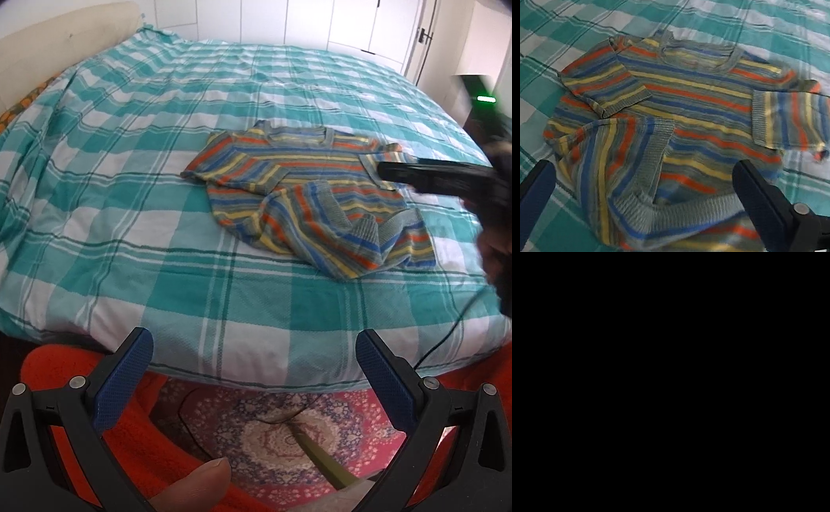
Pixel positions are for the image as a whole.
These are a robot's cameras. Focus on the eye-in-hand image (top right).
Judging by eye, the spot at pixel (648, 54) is 434 mm from the camera.
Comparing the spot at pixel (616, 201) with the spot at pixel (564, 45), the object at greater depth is the spot at pixel (564, 45).
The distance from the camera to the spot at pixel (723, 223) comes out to 234 mm.
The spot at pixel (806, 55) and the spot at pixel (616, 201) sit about 477 mm from each other.
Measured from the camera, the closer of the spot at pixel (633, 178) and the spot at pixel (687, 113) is the spot at pixel (633, 178).
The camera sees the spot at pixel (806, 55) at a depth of 427 mm.
